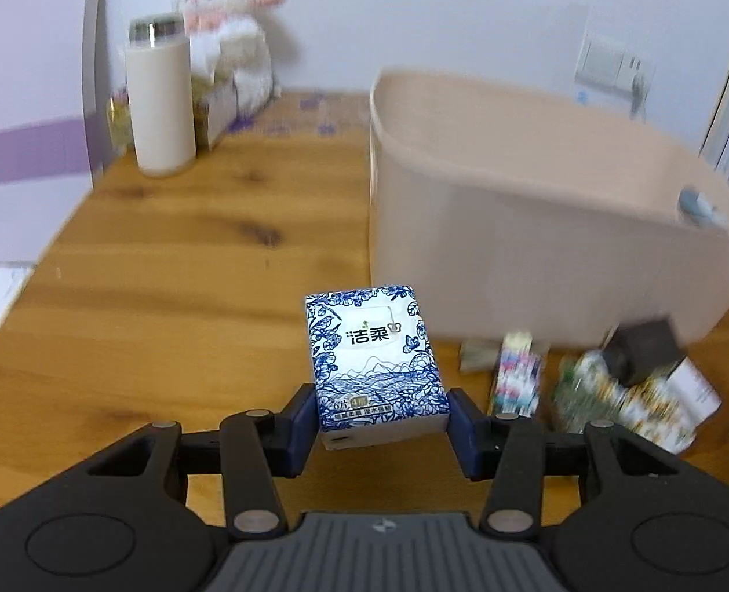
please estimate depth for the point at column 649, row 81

63.4 cm.

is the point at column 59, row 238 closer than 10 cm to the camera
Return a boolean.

False

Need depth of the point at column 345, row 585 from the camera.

4.7 cm.

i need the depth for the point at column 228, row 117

48.5 cm.

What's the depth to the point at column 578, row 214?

18.5 cm.

